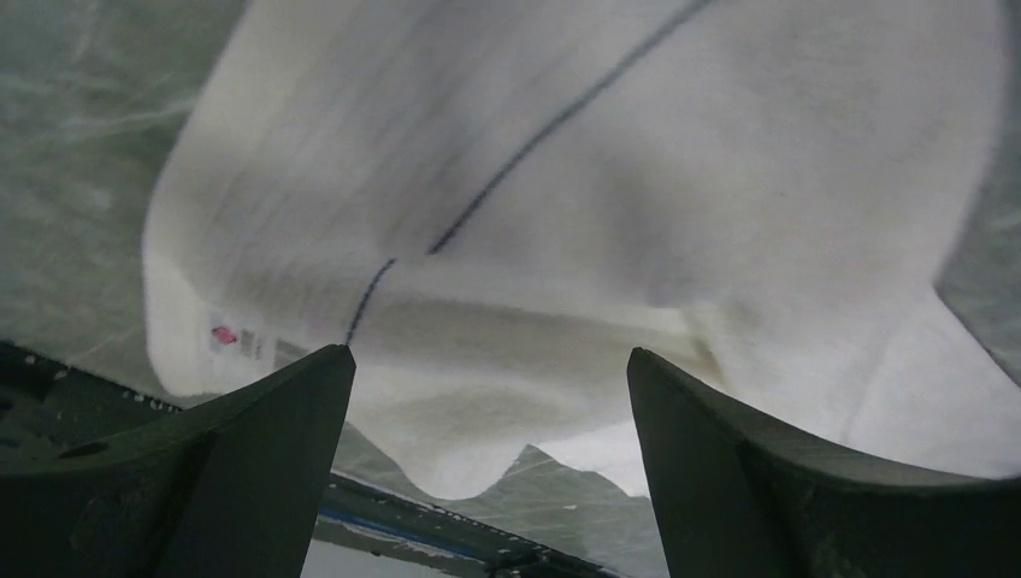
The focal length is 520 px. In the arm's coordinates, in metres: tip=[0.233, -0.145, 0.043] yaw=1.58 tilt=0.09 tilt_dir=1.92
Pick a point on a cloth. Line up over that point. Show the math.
Cloth: pixel (490, 189)
Spot straight below the gripper: (482, 249)
Gap right in the picture ≈ 0.003 m
Gap up in the picture ≈ 0.026 m
Picture right, in the arm's axes = (cos(yaw), sin(yaw)) = (cos(1.58), sin(1.58)) = (-0.009, 1.000)
Picture up, in the arm's axes = (-sin(yaw), cos(yaw)) = (-1.000, -0.009)
Move = gap right · picture right + gap up · picture up = 0.003 · (-0.009, 1.000) + 0.026 · (-1.000, -0.009) = (-0.026, 0.003) m
New position = tip + move = (0.233, -0.145) + (-0.026, 0.003) = (0.207, -0.142) m
Distance to move = √((-0.026)² + 0.003²) = 0.026 m
Lined up before moving (within 0.02 m)? 0.026 ≥ 0.02, so no
